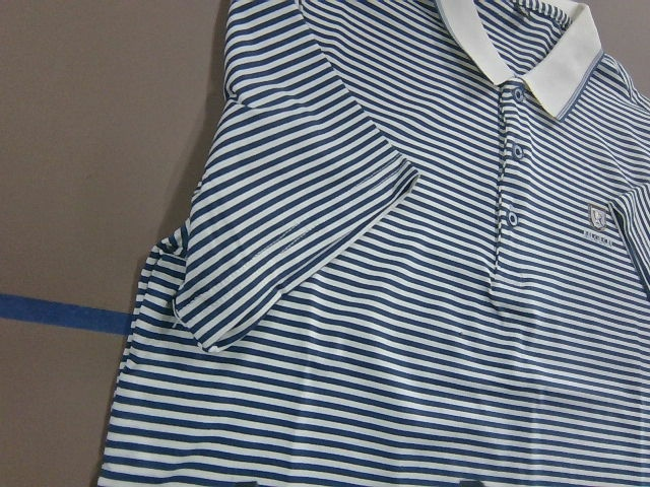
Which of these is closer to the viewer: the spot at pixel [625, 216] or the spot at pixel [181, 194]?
Looks like the spot at pixel [181, 194].
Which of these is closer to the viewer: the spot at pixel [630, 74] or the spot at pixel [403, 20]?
Looks like the spot at pixel [403, 20].
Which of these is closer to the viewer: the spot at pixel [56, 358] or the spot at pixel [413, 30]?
Looks like the spot at pixel [56, 358].
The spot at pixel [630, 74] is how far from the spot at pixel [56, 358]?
Best guess: 0.508 m.
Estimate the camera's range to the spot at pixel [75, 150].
It's roughly 0.224 m from the lens.
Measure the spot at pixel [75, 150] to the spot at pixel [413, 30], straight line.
approx 0.232 m
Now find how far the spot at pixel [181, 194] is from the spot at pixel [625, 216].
I get 0.348 m.
